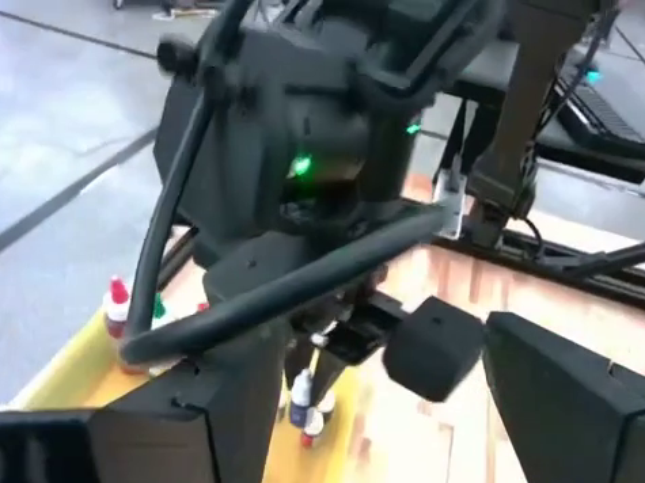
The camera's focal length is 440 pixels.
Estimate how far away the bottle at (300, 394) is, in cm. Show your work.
True size ≈ 4.0 cm
Edges: (297, 426), (303, 371)
Size in pixels = √((303 − 297)² + (426 − 371)²) = 55 px
Depth = focal length × true size / size in pixels = 440 × 4.0 / 55 = 32.0 cm
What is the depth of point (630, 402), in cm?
6.3
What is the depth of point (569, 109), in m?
0.917
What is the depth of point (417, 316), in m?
0.237
